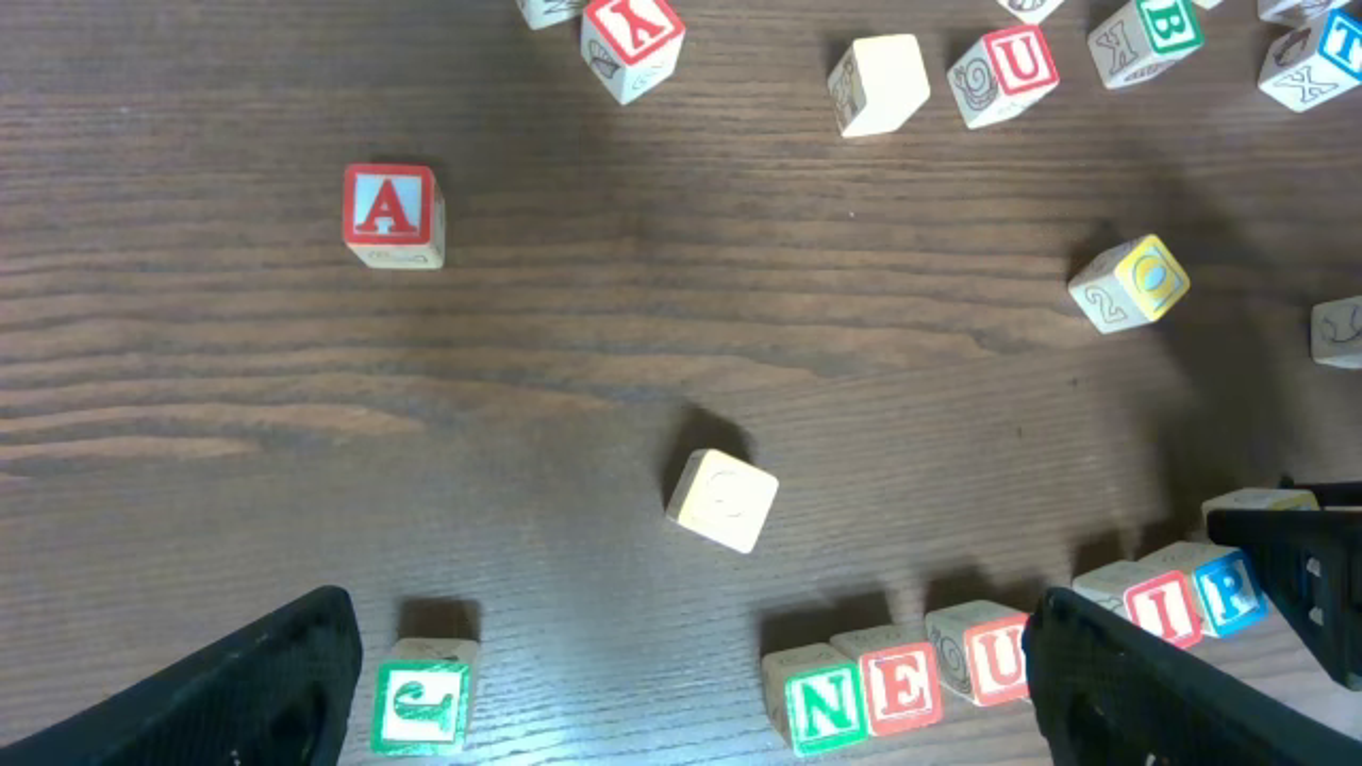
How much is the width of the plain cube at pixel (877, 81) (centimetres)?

3.9 cm

